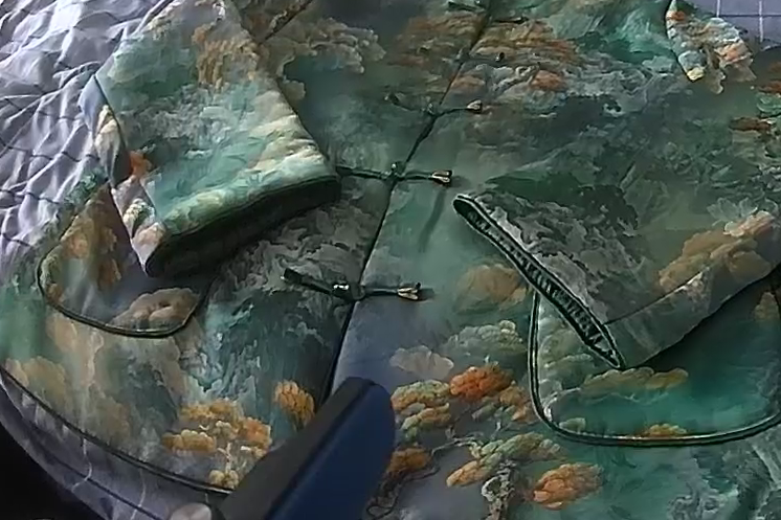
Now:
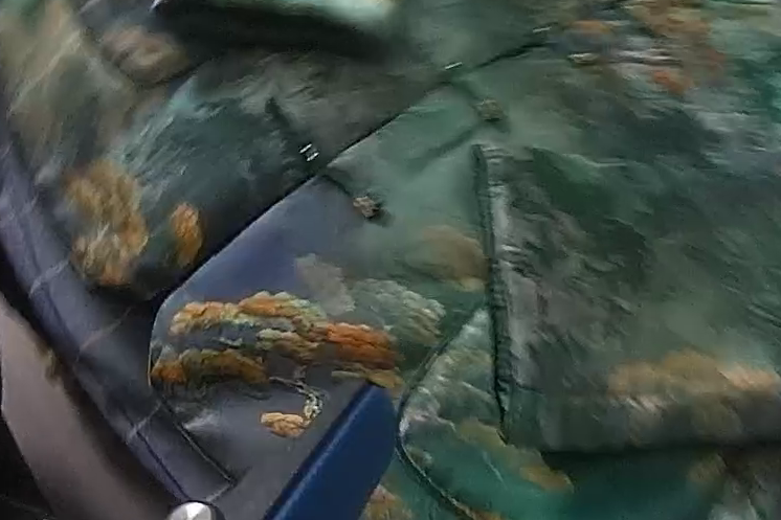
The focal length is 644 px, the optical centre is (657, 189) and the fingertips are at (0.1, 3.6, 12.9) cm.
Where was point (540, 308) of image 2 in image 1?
[580, 268]
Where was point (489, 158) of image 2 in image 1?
[471, 201]
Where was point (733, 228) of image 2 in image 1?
[663, 145]
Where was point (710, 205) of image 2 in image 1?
[637, 140]
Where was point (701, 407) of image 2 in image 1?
[730, 262]
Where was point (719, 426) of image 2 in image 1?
[751, 268]
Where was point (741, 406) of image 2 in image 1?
[755, 246]
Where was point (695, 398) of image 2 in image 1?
[721, 259]
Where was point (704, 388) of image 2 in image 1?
[722, 250]
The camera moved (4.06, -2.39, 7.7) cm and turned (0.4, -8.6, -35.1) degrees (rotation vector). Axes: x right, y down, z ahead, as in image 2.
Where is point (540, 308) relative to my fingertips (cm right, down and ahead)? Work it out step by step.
Match in image 1: (580, 268)
Lens distortion: small
With the camera's turn undone = (580, 268) rotated by (-0.4, 8.6, 35.1) degrees = (639, 242)
Disparity in x = 639 - 540 = 99 px
Pixels from centre = 639 - 657 = -18 px
Depth = (focal length * move right - pixels from centre * move ahead) / disparity = (644 * 4.06 - (-18) * 7.7) / 99 = (2614.64 - (-138.6)) / 99 = 2753.24 / 99 = 27.8 cm
Right of the camera ~ -5.2 cm
Down from the camera ~ 5.3 cm
From the fingertips = (right, down, depth) - fingertips = (-5.2, 5.3, 27.8) - (0.1, 3.6, 12.9) = (-5.3, 1.7, 14.9) cm
Would the fingertips close on that exact spot? no
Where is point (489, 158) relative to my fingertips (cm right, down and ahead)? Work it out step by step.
Match in image 1: (471, 201)
Lens distortion: small
With the camera's turn undone = (471, 201) rotated by (-0.4, 8.6, 35.1) degrees = (591, 127)
Disparity in x = 591 - 489 = 102 px
Pixels from centre = 591 - 657 = -66 px
Depth = (focal length * move right - pixels from centre * move ahead) / disparity = (644 * 4.06 - (-66) * 7.7) / 102 = (2614.64 - (-508.2)) / 102 = 3122.84 / 102 = 30.6 cm
Right of the camera ~ -8.2 cm
Down from the camera ~ -1.5 cm
From the fingertips = (right, down, depth) - fingertips = (-8.2, -1.5, 30.6) - (0.1, 3.6, 12.9) = (-8.3, -5.1, 17.7) cm
Would the fingertips close on that exact spot? no
